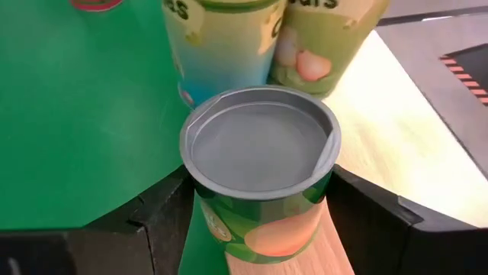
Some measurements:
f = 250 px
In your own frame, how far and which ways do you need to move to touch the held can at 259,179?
Left 0.4 centimetres, up 0.6 centimetres and back 1.0 centimetres.

